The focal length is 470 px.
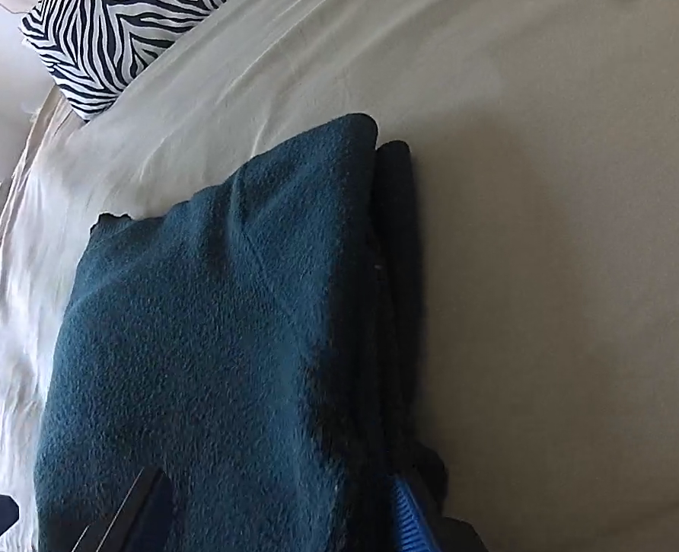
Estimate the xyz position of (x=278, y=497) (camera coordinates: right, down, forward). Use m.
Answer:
(-0.019, 0.073, 0.141)

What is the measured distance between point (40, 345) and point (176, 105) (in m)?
0.29

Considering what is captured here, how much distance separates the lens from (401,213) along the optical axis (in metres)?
0.20

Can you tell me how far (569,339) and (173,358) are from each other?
16.3cm

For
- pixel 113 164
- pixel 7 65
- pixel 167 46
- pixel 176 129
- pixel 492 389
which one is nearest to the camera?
pixel 492 389

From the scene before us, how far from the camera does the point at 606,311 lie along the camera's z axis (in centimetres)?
14.1

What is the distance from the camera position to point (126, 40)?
0.63m

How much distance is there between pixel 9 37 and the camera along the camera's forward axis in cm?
147.4

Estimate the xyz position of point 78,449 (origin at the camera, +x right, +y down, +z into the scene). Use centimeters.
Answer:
(-13.4, 8.6, 20.1)

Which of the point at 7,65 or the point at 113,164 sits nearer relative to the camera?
the point at 113,164

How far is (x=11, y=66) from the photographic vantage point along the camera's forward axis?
1.59 metres

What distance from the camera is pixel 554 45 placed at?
0.660 ft

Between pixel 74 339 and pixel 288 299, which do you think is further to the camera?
pixel 74 339

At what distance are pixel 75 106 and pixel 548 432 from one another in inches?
34.41

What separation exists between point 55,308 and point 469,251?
16.53 inches

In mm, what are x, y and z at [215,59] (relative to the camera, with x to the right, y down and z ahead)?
(-123, -237, 452)

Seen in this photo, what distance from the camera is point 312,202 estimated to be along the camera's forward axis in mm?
194

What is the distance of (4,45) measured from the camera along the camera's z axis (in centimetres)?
149.1

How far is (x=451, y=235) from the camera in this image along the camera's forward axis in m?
0.19

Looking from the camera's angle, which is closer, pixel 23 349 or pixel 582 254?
pixel 582 254

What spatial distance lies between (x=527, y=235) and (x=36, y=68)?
7.356ft

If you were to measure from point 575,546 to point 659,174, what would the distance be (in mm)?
134

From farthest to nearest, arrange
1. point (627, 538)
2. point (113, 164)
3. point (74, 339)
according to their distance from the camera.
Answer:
point (113, 164), point (74, 339), point (627, 538)
